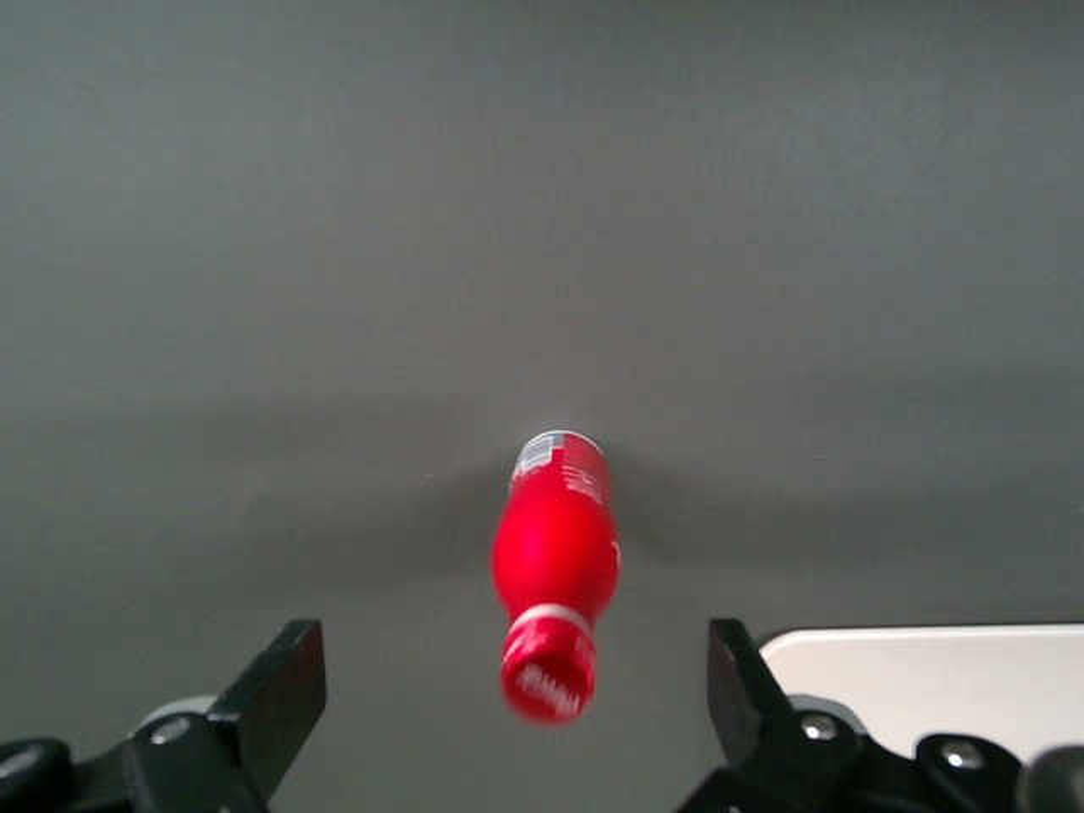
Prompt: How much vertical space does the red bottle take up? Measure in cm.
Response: ~17.5 centimetres

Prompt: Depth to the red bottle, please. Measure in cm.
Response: ~22.0 centimetres

